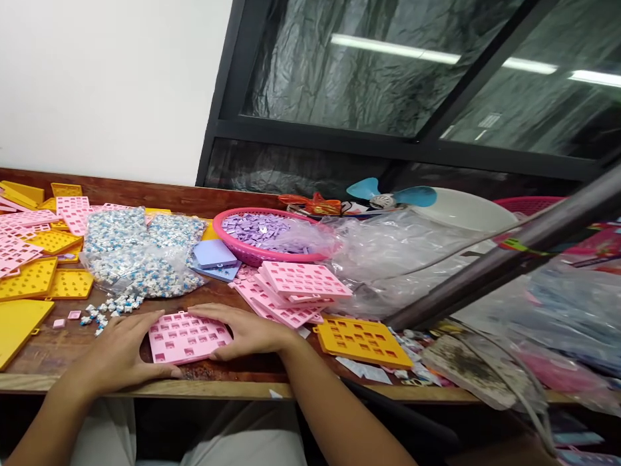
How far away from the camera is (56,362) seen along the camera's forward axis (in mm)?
170

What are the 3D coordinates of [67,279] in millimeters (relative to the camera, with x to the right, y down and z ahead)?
(-473, 138, 274)

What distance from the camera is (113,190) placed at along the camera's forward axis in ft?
1.805

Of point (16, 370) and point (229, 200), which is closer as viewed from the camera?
point (16, 370)

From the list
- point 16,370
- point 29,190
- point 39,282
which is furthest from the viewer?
point 29,190

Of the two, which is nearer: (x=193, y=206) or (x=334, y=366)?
(x=334, y=366)

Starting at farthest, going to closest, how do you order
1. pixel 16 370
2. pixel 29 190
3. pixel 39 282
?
pixel 29 190 > pixel 39 282 > pixel 16 370

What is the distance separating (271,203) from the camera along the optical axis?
89.7 centimetres

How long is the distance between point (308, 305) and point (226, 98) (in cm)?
76.3

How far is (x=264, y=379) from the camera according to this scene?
1.110ft

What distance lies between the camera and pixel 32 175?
371 millimetres

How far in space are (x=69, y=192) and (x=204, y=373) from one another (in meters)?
0.830

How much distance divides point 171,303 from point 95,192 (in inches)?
24.50

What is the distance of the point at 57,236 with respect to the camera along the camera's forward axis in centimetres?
32.9

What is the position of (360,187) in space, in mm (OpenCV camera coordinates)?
(160, -224, 1019)

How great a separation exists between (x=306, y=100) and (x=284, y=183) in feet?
1.227

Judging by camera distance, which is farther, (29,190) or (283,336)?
(29,190)

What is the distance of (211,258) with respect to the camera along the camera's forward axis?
50.1 centimetres

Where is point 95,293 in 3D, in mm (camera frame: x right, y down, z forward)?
(-395, 171, 289)

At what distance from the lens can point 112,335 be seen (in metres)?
0.206

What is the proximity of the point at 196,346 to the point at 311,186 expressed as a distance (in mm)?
990

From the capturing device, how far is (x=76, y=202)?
44.6cm

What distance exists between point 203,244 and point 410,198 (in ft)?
2.345
